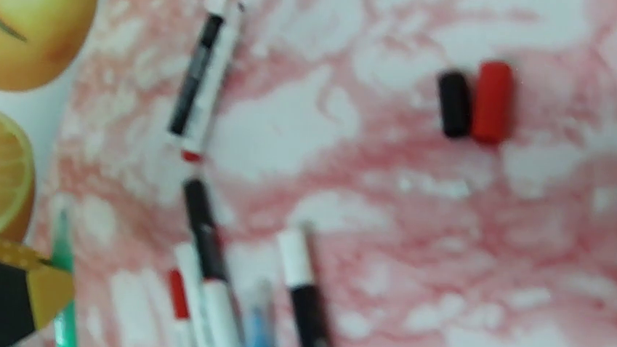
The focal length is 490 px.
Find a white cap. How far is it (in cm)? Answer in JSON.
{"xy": [295, 253], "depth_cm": 25.8}
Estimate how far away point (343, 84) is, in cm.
28.6
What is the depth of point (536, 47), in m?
0.216
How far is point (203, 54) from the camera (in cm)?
37.1
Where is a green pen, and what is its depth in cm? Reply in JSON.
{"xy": [62, 253], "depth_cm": 25.1}
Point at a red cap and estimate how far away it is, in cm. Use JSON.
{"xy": [495, 79], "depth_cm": 21.2}
